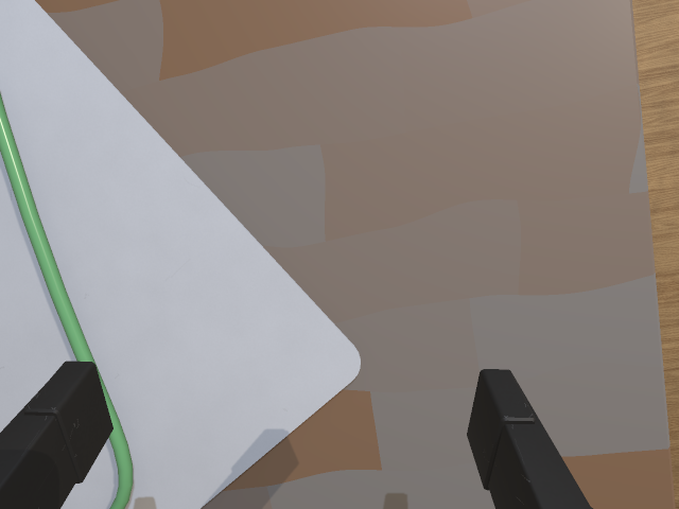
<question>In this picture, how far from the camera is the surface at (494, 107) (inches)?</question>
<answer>7.0</answer>
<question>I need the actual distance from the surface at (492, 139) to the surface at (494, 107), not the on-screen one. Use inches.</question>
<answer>0.5</answer>
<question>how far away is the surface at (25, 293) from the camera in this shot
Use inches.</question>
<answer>8.1</answer>
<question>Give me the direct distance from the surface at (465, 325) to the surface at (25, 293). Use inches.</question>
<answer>7.9</answer>
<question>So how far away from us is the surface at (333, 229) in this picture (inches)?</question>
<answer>7.5</answer>
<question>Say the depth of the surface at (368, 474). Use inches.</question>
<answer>8.1</answer>
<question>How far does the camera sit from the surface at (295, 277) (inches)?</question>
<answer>7.7</answer>
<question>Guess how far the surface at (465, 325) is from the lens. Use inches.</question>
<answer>7.5</answer>
